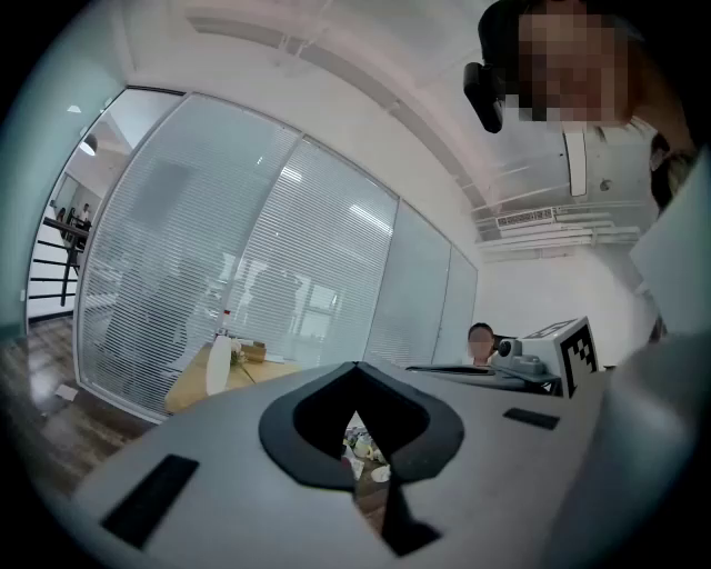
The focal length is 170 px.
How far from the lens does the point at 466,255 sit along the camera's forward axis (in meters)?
2.210

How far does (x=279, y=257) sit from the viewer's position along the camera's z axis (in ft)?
3.293

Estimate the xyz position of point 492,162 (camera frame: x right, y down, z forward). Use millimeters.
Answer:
(1866, -1635, 1612)

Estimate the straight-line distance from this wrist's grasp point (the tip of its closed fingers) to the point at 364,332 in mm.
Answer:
1224

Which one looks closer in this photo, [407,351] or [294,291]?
[294,291]

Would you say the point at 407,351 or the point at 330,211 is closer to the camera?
the point at 330,211

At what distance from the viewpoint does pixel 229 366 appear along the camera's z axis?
433 millimetres

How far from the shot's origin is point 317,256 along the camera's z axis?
3.691 ft

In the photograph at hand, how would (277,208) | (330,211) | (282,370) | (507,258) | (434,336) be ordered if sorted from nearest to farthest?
1. (282,370)
2. (277,208)
3. (330,211)
4. (434,336)
5. (507,258)

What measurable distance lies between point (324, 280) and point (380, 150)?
1.428 metres

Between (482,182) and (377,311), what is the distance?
98.67 inches

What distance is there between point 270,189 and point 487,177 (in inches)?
109.39

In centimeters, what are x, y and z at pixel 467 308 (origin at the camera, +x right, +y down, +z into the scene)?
(164.1, 38.4, 219.8)

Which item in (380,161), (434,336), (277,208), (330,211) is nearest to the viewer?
(277,208)

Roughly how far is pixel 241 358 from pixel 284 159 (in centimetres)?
130.8

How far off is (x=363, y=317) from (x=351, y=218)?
780 millimetres

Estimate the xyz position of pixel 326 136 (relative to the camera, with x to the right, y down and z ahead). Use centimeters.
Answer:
(-25.1, -123.9, 114.2)

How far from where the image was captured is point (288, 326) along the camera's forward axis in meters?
1.009

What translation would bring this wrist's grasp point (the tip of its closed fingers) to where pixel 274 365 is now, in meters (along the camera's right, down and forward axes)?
(-0.468, 0.418, 0.736)

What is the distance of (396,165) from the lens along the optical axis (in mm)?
1528

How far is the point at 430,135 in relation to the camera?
167.2 centimetres

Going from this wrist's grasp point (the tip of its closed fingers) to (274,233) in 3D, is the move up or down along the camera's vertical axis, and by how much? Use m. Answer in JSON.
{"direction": "up", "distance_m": 0.365}

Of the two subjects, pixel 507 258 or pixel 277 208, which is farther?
pixel 507 258

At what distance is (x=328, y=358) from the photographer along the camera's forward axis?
1.128 metres

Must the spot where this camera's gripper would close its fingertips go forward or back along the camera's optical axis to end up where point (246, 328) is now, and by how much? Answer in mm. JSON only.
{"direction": "forward", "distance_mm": 775}

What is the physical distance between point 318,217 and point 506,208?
3085mm

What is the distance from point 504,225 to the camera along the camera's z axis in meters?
1.989
